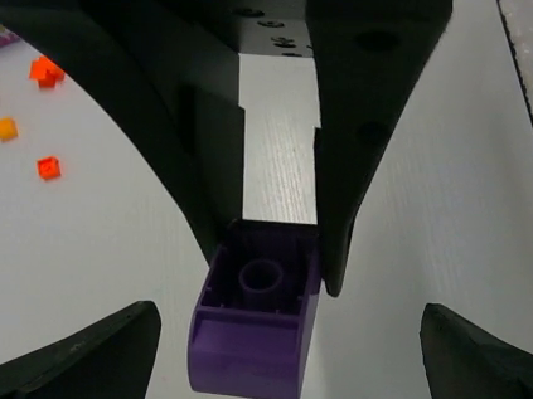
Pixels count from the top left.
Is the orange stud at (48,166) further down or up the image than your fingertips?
up
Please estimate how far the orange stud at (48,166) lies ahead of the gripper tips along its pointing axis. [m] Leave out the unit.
0.256
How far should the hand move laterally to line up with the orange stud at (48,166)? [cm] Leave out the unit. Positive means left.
22.1
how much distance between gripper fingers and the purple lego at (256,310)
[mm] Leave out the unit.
9
